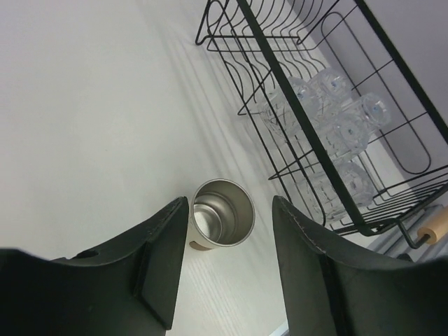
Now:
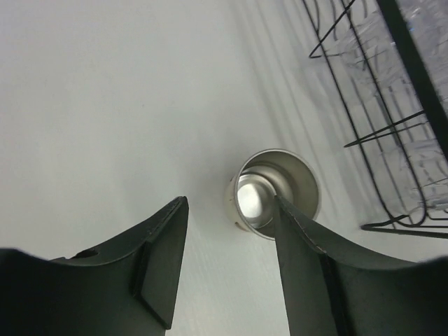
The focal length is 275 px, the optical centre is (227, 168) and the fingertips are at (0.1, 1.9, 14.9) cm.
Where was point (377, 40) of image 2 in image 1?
[283, 103]
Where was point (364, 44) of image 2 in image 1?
[274, 106]
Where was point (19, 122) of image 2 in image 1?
out of view
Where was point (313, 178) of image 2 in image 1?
[250, 202]
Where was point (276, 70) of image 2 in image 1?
[213, 123]
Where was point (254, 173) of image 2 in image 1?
[200, 203]
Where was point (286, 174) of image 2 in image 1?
[228, 200]
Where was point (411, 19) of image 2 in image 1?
[302, 92]
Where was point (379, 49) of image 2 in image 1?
[285, 109]
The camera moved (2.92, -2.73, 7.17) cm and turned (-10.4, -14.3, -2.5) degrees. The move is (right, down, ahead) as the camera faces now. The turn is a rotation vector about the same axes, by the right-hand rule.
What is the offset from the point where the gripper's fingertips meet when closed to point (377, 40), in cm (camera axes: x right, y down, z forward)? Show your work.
In image 1: (283, 103)
Lens distortion: small
Corrected for the turn = (283, 103) rotated by (10.4, 14.3, 2.5) degrees = (371, 43)
Shift in x = 371 - 377 = -6 px, too small to triangulate
Depth by eye ≈ 26.9 cm
Right of the camera ≈ 14.9 cm
Down from the camera ≈ -12.8 cm
From the fingertips = (right, down, depth) - fingertips = (14.9, -12.8, 26.9) - (0.1, 1.9, 14.9) = (14.8, -14.7, 12.0) cm
Between the fingers? no
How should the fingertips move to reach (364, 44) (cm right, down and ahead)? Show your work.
In image 1: (274, 106)
Lens distortion: small
Corrected for the turn = (274, 106) rotated by (10.4, 14.3, 2.5) degrees = (360, 47)
Shift in x = 360 - 364 = -4 px, too small to triangulate
Depth by eye ≈ 28.8 cm
Right of the camera ≈ 14.6 cm
Down from the camera ≈ -13.2 cm
From the fingertips = (right, down, depth) - fingertips = (14.6, -13.2, 28.8) - (0.1, 1.9, 14.9) = (14.5, -15.1, 13.9) cm
Between the fingers? no
